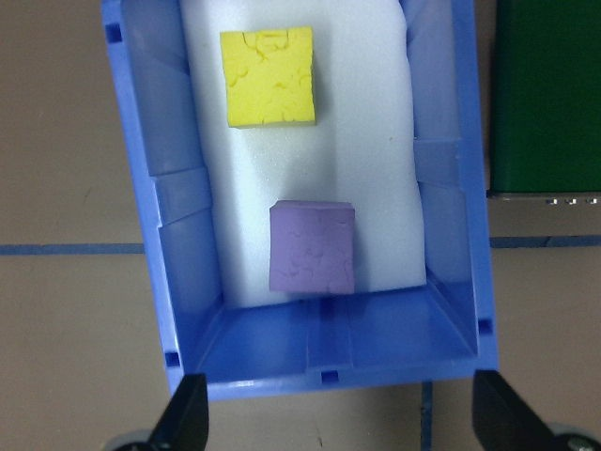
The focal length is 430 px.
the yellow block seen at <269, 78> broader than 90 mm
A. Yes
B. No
B
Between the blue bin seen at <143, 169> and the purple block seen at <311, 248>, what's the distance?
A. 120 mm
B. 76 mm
A
